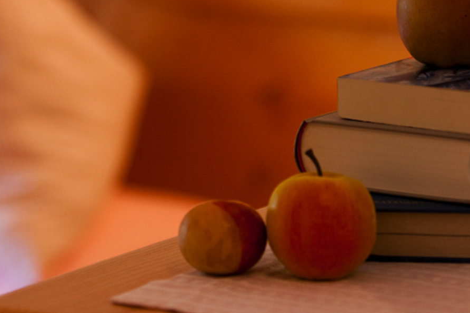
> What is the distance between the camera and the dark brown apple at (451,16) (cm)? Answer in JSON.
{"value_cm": 86}
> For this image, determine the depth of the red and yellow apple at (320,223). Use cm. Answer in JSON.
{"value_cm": 79}
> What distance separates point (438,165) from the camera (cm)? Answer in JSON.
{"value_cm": 83}
